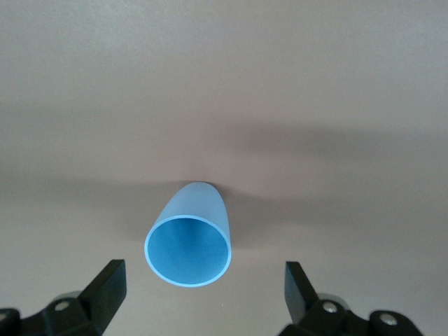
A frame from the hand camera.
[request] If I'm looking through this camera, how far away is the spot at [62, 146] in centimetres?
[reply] From the lens, the spot at [62, 146] is about 32.0 cm away.
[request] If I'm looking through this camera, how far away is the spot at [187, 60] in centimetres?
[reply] From the lens, the spot at [187, 60] is about 28.5 cm away.
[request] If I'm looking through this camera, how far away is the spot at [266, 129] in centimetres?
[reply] From the lens, the spot at [266, 129] is about 30.9 cm away.
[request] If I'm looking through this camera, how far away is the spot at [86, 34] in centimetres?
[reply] From the lens, the spot at [86, 34] is about 27.7 cm away.
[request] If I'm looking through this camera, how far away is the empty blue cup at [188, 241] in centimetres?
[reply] From the lens, the empty blue cup at [188, 241] is about 30.9 cm away.
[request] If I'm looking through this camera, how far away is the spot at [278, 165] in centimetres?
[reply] From the lens, the spot at [278, 165] is about 32.4 cm away.
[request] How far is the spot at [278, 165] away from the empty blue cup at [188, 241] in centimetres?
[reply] distance from the spot at [278, 165] to the empty blue cup at [188, 241] is roughly 13.7 cm
